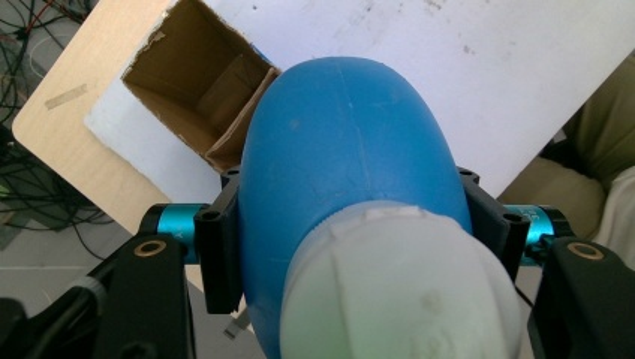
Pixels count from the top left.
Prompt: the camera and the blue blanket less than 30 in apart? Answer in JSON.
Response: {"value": null}

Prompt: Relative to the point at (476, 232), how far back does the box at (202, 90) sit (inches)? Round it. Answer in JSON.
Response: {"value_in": 13}

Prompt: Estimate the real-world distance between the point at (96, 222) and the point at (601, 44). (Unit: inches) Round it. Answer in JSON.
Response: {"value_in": 57}

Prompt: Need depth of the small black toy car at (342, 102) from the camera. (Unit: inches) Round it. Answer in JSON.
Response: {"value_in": null}

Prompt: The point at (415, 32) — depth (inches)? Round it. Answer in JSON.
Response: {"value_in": 17}

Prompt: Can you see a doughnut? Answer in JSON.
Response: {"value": false}

